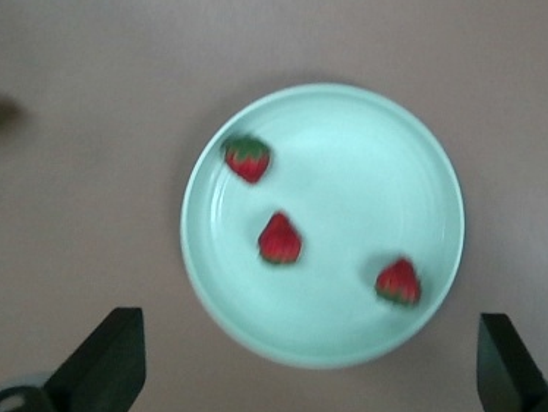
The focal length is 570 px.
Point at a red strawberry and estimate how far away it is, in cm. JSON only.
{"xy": [279, 241], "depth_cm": 39.3}
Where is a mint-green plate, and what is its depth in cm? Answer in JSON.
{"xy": [364, 181], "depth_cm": 41.7}
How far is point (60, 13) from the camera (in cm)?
40.5
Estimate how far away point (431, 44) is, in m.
0.42
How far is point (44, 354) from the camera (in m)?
0.42
